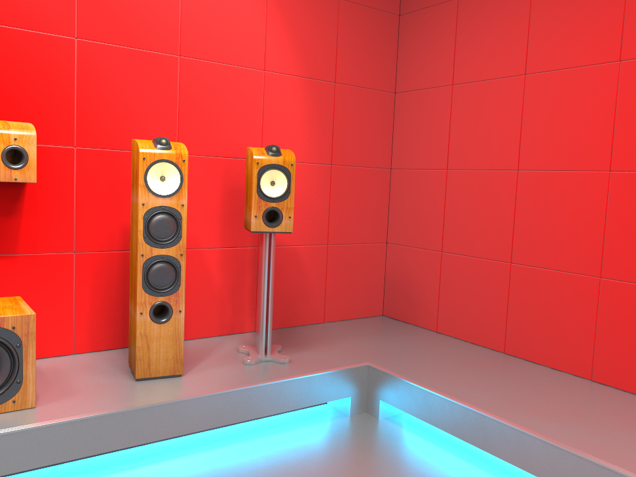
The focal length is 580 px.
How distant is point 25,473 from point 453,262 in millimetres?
2411

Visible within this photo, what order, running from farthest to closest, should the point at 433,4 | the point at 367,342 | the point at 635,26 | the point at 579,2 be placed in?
the point at 433,4 → the point at 367,342 → the point at 579,2 → the point at 635,26

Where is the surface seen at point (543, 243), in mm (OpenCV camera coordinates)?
(1157, 24, 2987)

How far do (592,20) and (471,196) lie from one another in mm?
1081

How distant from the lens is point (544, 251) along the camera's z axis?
2.98m

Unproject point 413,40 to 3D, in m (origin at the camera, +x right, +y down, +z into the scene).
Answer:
(0.61, -1.26, 3.71)

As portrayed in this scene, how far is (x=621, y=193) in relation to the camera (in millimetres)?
2657

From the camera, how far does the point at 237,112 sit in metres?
3.21

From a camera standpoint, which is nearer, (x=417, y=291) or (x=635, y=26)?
(x=635, y=26)

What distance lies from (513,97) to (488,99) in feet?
0.56

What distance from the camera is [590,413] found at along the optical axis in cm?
237

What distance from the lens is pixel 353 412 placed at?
113 inches

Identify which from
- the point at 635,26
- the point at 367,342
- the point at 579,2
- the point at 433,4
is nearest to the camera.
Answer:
the point at 635,26

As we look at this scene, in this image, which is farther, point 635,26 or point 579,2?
point 579,2

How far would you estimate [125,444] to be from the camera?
7.29ft

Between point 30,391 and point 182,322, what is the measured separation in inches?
25.5

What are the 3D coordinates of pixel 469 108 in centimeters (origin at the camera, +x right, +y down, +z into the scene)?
(87, -75, 336)

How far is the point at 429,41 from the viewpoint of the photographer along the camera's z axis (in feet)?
11.8

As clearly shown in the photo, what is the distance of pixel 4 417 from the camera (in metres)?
2.09

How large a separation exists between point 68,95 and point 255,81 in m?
1.00

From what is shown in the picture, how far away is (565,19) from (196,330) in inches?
97.9

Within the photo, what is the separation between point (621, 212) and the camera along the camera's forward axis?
2.66 metres

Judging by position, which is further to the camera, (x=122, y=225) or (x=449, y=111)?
(x=449, y=111)
